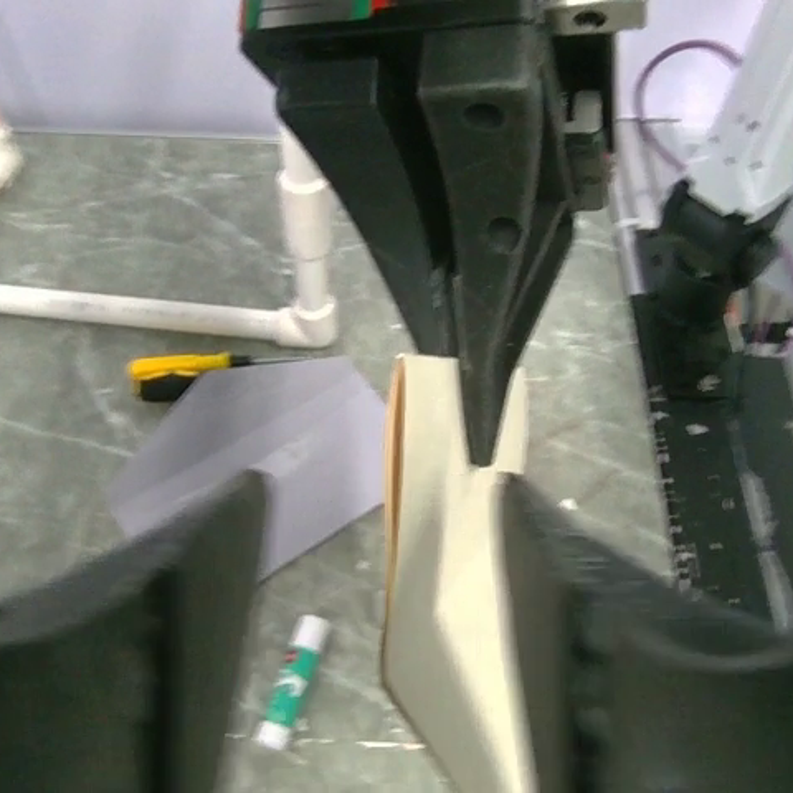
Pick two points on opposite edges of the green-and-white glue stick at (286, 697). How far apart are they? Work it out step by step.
True size ≈ 8.1 cm
Edges: (269, 747), (316, 617)
Size in pixels = √((316 − 269)² + (747 − 617)²) = 138 px
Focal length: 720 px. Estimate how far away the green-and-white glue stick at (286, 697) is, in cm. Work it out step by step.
Depth = focal length × true size / size in pixels = 720 × 8.1 / 138 = 42.3 cm
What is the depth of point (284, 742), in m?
0.432
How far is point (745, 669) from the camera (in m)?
0.043
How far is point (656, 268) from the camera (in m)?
0.665
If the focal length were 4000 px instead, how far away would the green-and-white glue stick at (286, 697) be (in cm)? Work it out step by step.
Depth = focal length × true size / size in pixels = 4000 × 8.1 / 138 = 234.8 cm
